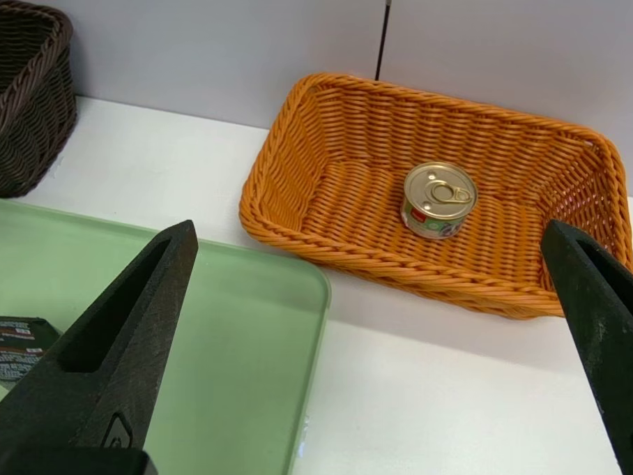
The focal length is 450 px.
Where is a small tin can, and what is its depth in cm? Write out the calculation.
Position in the image: (440, 189)
Edge pixels: (404, 196), (474, 205)
Apparent span = √((474 - 404)² + (205 - 196)²) = 71 px
Real span ≈ 6.2 cm
Depth = focal length · real span / apparent span = 450 · 6.2 / 71 = 39.3 cm
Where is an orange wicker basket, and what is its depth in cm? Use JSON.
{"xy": [360, 127], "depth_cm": 45.3}
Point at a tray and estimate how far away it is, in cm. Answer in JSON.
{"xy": [28, 257], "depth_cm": 40.6}
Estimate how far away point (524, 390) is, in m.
0.364
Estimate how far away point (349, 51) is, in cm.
41.6
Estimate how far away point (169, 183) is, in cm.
46.5
